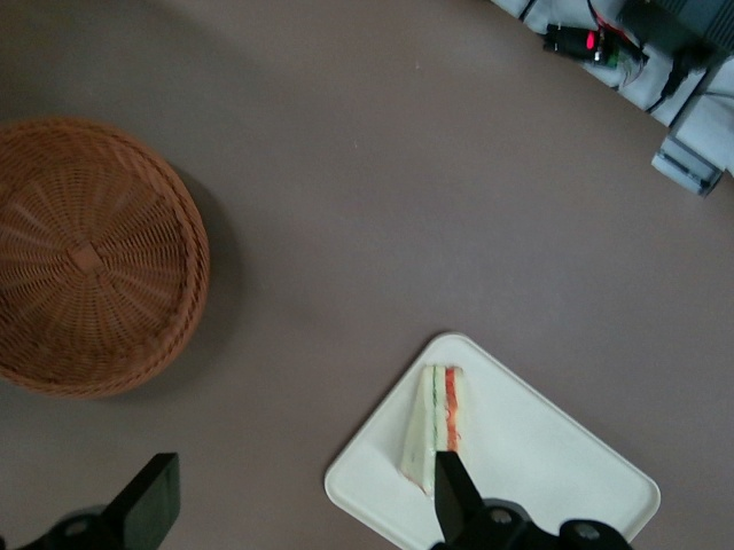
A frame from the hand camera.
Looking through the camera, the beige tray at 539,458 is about 55.7 cm away.
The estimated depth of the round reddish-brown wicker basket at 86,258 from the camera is 49.5 cm.
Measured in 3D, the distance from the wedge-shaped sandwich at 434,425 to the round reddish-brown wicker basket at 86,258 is 44.8 cm.
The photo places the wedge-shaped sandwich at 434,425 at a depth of 54.4 cm.
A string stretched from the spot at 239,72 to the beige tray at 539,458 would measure 58.7 cm.
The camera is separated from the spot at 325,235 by 52.1 cm.
